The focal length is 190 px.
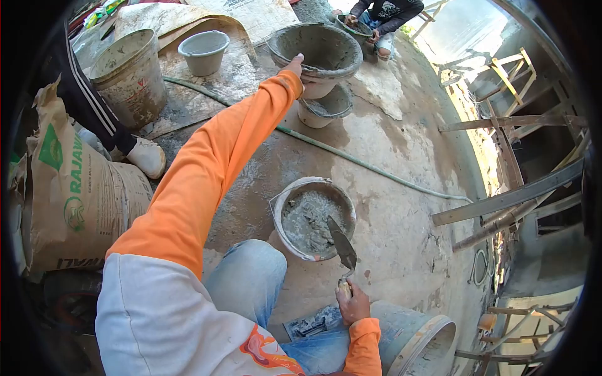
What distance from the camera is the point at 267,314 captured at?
0.32 m

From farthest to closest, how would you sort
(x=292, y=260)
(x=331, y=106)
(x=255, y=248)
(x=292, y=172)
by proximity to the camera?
(x=331, y=106)
(x=292, y=172)
(x=292, y=260)
(x=255, y=248)

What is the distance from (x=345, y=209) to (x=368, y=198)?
0.27m

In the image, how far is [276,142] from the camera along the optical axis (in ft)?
2.51

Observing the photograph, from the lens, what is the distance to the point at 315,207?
62.3 cm

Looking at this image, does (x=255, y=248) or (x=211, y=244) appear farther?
(x=211, y=244)

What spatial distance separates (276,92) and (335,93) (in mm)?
591

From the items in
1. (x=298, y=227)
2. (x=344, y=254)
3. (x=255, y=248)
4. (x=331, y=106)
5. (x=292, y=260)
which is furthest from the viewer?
(x=331, y=106)

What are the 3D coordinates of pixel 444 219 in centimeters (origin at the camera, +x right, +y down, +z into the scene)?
(78.8, 14.8, 86.0)

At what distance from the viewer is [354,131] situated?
923mm

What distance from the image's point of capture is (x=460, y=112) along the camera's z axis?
5.606ft

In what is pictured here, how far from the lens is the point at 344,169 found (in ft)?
2.74

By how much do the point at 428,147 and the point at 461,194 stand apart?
512mm

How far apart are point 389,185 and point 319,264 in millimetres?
526

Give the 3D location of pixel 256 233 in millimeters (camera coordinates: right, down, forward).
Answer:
(-168, 144, 660)

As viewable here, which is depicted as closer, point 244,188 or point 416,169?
point 244,188

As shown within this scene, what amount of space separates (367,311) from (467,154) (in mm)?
2086

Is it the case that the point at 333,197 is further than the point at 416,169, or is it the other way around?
the point at 416,169

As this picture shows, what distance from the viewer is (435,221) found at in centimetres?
92.0

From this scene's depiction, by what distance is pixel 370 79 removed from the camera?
3.656ft

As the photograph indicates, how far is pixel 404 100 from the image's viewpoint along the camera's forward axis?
1.18m

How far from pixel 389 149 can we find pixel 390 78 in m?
0.75

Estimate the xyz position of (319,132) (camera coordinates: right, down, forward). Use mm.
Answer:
(69, -273, 842)
